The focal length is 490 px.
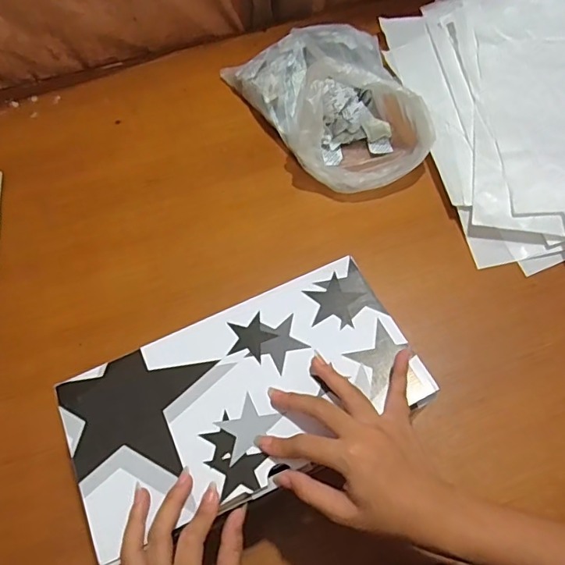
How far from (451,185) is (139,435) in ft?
1.43

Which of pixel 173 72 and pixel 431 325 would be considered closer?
pixel 431 325

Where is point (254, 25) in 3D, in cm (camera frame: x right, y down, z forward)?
(-4.2, -39.0, 74.9)

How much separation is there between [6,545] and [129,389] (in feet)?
0.66

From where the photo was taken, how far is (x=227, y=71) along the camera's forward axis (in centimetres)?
69.0

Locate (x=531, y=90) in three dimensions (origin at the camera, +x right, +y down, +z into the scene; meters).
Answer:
(0.319, -0.245, 0.633)

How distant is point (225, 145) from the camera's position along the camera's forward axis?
0.65 metres

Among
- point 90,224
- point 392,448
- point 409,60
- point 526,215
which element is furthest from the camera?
point 409,60

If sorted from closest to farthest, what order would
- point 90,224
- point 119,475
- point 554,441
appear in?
point 119,475, point 554,441, point 90,224

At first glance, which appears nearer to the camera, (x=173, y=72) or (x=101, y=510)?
(x=101, y=510)

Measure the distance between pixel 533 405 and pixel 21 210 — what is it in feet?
2.02

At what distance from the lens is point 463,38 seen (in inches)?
26.38

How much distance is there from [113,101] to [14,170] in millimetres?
163

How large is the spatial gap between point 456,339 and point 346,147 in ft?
0.92

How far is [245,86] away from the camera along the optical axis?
656 mm

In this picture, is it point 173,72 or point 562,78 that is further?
point 173,72

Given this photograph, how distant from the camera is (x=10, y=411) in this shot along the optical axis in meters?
0.50

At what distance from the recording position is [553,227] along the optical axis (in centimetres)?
53.8

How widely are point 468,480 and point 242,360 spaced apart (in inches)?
9.34

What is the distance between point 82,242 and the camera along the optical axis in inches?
23.23

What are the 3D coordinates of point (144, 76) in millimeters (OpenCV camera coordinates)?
(-199, -298, 714)

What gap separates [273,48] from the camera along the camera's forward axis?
0.65 metres

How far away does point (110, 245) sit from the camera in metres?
0.59
